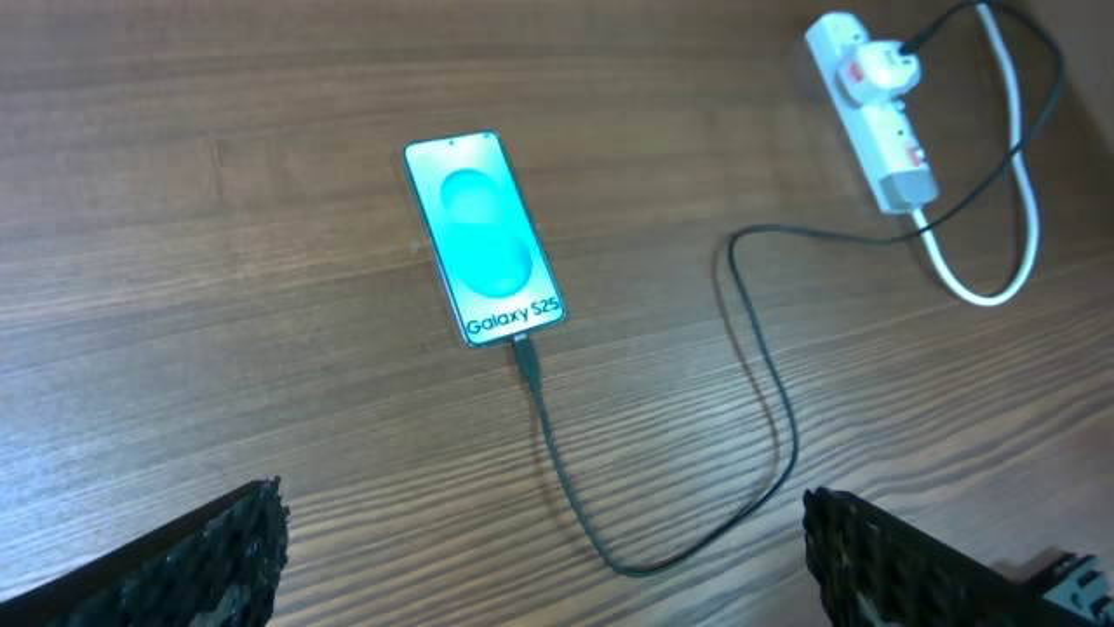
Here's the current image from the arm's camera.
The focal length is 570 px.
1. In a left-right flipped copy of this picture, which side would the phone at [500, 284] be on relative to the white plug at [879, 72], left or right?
right
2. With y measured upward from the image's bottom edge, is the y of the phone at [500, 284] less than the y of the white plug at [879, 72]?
yes
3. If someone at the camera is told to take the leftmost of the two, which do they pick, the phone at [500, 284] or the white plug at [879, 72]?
the phone
